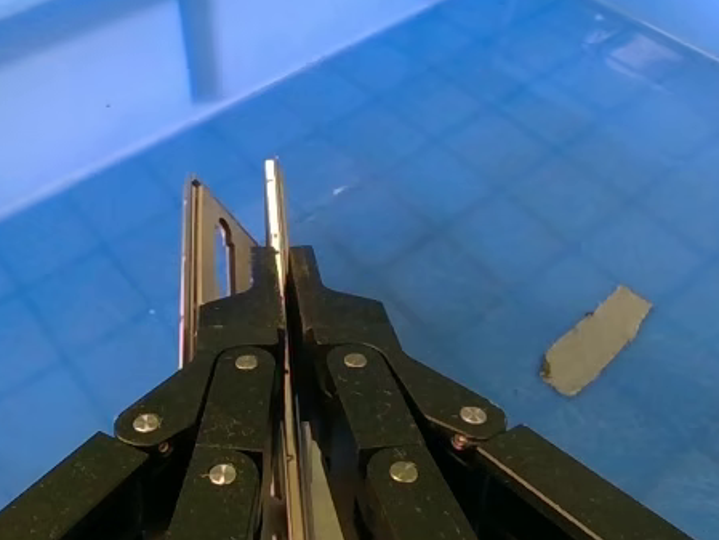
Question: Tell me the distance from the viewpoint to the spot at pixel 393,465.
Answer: 9.6 cm, roughly.

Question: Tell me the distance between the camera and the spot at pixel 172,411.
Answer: Close to 10.6 cm.

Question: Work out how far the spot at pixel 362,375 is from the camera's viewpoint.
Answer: Its depth is about 11.7 cm.

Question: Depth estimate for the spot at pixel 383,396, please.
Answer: The depth is 11.2 cm.

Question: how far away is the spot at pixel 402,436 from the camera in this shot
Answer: The depth is 10.2 cm.

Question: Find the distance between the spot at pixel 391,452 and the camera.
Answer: It's roughly 9.8 cm from the lens.

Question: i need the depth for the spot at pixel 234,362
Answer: The depth is 11.8 cm.

